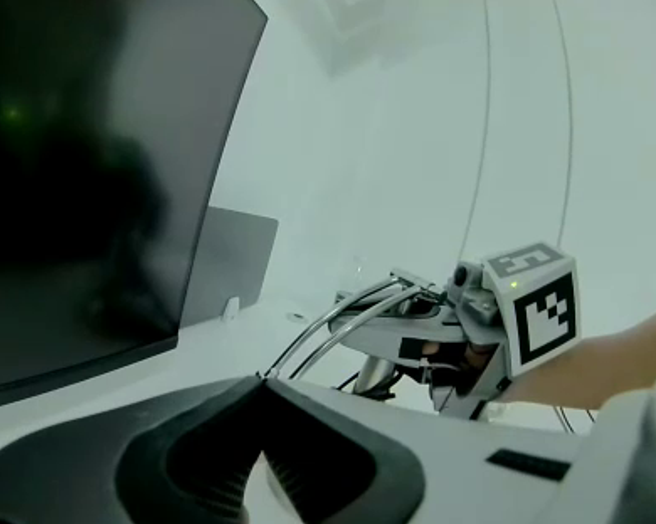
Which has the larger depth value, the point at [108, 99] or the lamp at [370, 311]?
the lamp at [370, 311]
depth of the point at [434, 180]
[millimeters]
around 796 mm
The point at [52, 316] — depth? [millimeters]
around 103 mm
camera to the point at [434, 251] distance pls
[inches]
around 31.8 in
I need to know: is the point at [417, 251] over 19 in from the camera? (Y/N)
Y
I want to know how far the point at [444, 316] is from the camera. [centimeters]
around 20.3 cm
